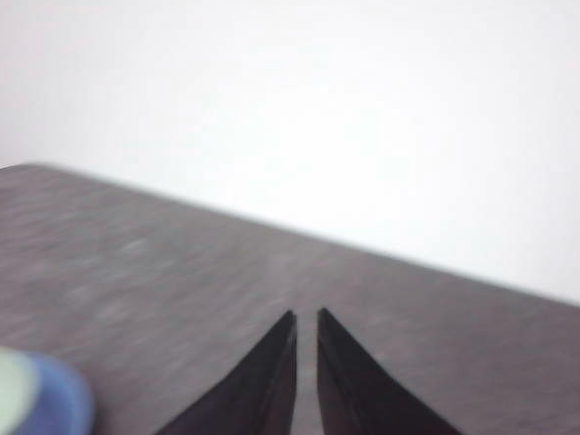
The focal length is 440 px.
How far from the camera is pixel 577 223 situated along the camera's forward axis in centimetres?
64.1

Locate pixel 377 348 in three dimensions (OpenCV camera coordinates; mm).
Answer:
(105, 157, 530)

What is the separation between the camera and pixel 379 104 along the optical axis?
0.676 m

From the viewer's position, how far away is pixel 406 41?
630mm

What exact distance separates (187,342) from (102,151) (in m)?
0.546

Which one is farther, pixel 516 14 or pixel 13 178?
pixel 13 178

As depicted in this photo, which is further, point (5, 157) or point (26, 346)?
point (5, 157)

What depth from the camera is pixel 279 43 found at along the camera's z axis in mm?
696

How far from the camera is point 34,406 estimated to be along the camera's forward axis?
15.61 inches

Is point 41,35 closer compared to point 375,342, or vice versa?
point 375,342

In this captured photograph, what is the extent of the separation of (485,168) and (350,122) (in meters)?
0.215

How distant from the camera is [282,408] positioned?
3.74 inches

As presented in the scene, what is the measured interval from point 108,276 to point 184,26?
0.421 meters

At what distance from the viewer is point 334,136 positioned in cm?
72.1

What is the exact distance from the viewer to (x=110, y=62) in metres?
0.819

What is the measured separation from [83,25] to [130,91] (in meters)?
0.136

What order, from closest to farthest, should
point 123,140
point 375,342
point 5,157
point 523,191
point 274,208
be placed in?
point 375,342
point 523,191
point 274,208
point 123,140
point 5,157

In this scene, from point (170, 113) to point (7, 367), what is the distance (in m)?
0.540

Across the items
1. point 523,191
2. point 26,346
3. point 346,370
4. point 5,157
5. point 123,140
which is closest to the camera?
point 346,370

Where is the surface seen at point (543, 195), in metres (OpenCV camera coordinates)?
(0.370, -0.033, 0.643)

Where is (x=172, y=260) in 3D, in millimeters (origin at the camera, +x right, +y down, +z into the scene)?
(-174, 64, 669)

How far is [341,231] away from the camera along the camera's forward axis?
0.780 meters

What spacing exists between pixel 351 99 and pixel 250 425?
2.171ft
